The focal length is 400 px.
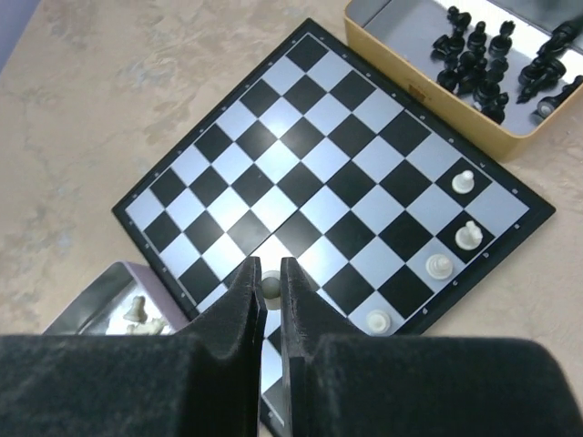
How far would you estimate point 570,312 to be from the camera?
0.30m

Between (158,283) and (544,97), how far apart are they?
0.36m

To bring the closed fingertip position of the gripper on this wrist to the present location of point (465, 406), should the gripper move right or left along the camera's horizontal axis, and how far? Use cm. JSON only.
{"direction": "right", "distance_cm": 2.1}

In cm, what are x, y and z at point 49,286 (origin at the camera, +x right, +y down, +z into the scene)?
(-26.2, 7.3, 41.5)

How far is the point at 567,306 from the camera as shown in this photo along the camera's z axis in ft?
0.98

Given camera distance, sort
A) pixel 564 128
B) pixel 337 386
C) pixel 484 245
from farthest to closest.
1. pixel 564 128
2. pixel 484 245
3. pixel 337 386

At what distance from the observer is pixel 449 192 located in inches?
12.69

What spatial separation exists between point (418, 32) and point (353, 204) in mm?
181

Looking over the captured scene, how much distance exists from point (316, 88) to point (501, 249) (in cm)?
21.0

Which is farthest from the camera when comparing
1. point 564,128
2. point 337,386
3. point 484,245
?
point 564,128

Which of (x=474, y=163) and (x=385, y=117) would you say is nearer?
(x=474, y=163)

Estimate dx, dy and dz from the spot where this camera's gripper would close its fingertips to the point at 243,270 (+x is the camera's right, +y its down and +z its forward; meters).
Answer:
(-0.008, -0.001, -0.023)

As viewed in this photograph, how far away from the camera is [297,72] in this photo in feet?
1.26

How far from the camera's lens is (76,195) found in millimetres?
434

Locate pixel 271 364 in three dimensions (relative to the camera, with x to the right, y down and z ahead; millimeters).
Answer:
(-16, 121, 324)

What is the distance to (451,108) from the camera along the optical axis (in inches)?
12.60

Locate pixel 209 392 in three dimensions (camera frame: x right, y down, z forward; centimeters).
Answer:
(-0.9, 1.9, 4.2)

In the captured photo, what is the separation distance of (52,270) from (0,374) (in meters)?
0.46

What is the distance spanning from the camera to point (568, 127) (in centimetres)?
32.8

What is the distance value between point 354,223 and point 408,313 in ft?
0.27

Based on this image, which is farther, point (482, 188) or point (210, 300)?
point (210, 300)

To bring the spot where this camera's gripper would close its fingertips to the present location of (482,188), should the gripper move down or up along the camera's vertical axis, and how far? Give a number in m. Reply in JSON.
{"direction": "up", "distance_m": 0.042}

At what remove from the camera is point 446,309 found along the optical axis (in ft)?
0.99

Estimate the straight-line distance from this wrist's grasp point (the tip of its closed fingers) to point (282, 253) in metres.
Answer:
0.20

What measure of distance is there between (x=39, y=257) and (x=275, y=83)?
1.050 ft

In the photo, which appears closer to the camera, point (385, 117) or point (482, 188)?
point (482, 188)

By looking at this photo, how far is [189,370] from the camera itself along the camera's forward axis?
3.4 cm
